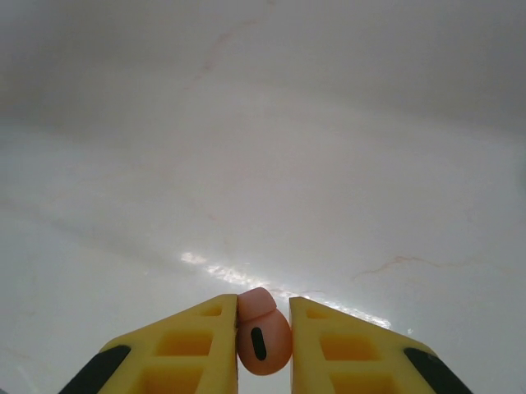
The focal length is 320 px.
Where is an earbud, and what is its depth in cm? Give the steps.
Pixel: (264, 340)
Opposite edges: (264, 289), (264, 374)
Size in the image = 374 - 289 = 85 px
Real size ~ 2.1 cm
Depth = focal length * real size / size in the image = 320 * 2.1 / 85 = 7.9 cm
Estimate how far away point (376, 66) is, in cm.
17.2
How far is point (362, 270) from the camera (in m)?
0.191
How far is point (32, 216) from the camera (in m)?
0.277
